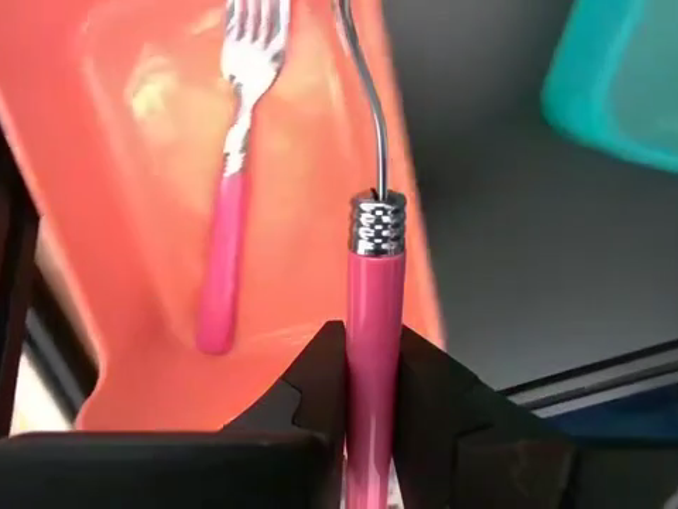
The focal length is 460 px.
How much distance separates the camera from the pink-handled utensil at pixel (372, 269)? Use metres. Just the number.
0.076
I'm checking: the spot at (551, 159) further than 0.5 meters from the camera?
No
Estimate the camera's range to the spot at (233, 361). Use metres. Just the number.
0.245
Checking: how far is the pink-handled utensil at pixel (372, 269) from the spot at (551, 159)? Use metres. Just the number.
0.177
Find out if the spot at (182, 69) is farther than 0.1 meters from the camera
Yes
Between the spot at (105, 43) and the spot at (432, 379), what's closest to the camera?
spot at (432, 379)
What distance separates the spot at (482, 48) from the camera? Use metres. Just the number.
0.204
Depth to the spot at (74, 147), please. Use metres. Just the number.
0.195
